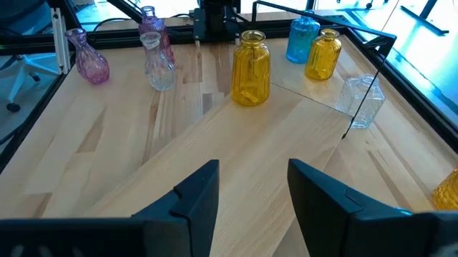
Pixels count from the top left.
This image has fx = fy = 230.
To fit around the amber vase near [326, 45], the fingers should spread 57 mm.
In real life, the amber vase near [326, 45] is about 103 mm long.
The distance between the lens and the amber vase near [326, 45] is 465 mm.
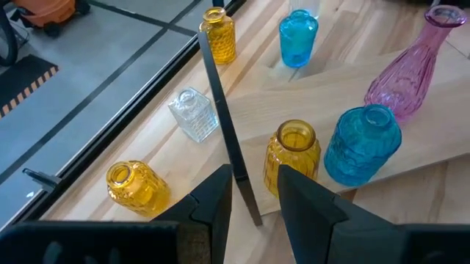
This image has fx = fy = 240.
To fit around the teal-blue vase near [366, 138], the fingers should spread 61 mm.
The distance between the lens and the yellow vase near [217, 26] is 448 mm.
